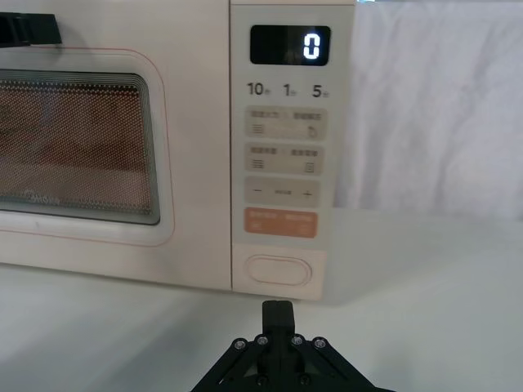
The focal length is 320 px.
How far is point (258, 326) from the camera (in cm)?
27.3
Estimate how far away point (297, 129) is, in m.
0.23
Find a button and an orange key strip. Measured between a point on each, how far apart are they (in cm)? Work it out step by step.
Button: pixel (278, 270), depth ≈ 27.8 cm
Orange key strip: pixel (279, 223), depth ≈ 26.0 cm
Offset in the image plane ≈ 4.2 cm
Depth offset = 27.8 − 26.0 = 1.8 cm
Distance = √(offset in the image plane² + depth offset²) = √(4.2² + 1.8²) = 4.6 cm
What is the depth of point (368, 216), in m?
0.48
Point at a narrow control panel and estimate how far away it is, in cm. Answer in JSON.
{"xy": [290, 150], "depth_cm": 23.6}
